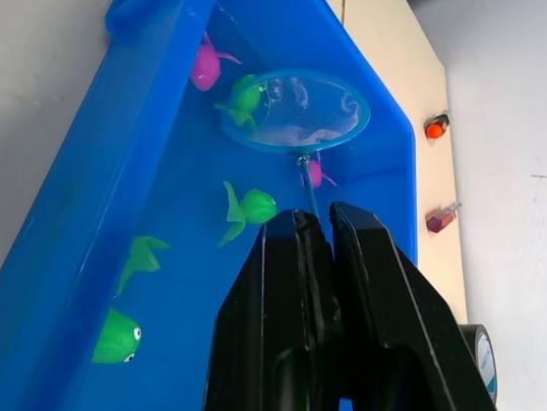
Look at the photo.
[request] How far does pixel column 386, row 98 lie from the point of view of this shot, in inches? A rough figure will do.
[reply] Somewhere near 11 inches.
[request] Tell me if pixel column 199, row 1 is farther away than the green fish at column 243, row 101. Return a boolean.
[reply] false
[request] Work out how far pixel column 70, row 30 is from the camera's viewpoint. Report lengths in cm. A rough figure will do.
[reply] Roughly 17 centimetres from the viewpoint.
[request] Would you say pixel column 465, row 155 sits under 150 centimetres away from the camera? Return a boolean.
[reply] true
